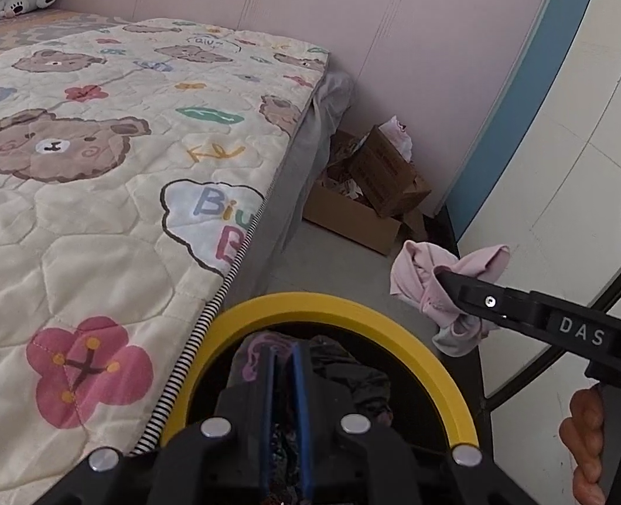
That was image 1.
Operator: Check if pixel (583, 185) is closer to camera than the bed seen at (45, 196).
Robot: no
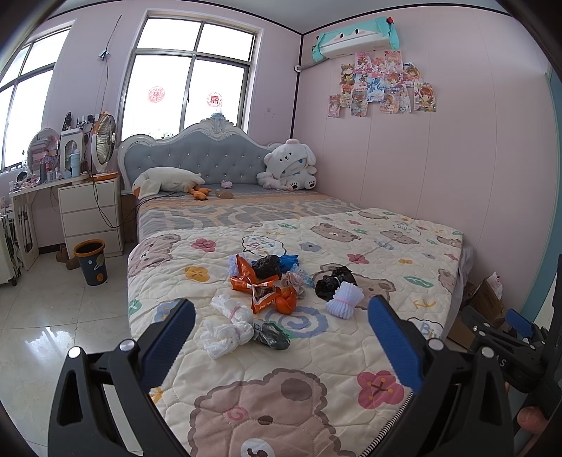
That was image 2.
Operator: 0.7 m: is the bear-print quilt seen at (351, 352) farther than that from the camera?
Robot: no
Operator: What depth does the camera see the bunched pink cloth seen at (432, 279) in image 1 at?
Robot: Approximately 0.200 m.
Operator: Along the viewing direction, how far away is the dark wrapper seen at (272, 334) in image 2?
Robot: 0.300 m or so.
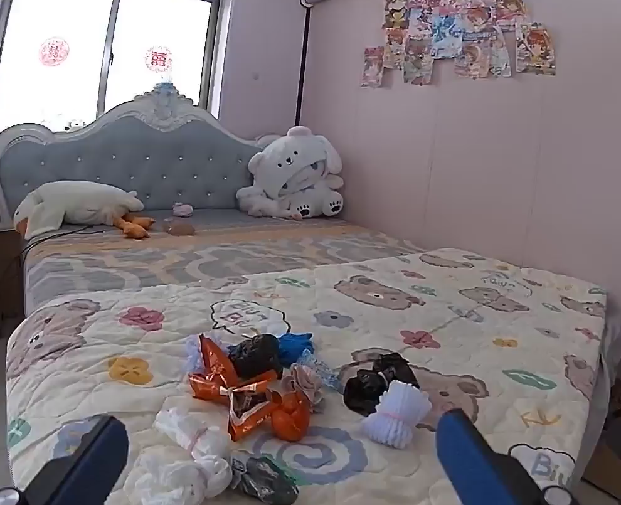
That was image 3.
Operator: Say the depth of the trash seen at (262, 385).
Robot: I'd estimate 0.406 m.
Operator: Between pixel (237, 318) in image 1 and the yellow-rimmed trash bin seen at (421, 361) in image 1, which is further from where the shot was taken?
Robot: The yellow-rimmed trash bin seen at (421, 361) in image 1 is further.
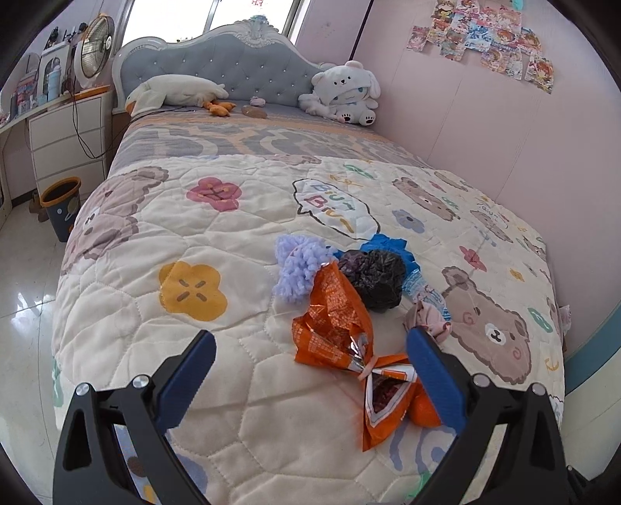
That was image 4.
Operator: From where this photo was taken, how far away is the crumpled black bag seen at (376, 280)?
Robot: It's 0.216 m away.
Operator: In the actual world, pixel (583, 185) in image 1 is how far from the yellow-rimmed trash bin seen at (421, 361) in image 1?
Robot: About 0.748 m.
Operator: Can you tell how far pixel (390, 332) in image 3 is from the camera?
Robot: 0.754 m or so.
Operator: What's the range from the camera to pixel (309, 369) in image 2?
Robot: Estimated at 0.286 m.
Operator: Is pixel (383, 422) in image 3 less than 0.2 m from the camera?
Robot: no
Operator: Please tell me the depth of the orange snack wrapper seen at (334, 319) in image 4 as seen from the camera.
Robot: That's 0.179 m.
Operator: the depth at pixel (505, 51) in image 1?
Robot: Around 1.240 m.
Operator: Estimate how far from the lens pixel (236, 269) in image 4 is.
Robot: Around 0.229 m.
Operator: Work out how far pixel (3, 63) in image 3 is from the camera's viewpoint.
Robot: That's 1.527 m.
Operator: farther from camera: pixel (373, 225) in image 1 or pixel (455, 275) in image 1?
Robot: Pixel (373, 225) in image 1 is further.
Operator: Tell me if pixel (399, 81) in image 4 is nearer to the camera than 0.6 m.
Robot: no
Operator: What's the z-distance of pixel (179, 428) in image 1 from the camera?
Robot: It's about 0.203 m away.
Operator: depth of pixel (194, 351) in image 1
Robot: The camera is 0.234 m from pixel (194, 351) in image 1.
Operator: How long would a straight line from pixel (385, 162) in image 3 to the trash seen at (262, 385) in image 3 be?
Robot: They're about 2.044 m apart.
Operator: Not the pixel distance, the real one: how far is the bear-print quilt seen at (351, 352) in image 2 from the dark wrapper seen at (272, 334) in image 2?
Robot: ~0.149 m
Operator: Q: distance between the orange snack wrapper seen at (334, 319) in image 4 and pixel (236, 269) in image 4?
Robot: About 0.110 m.
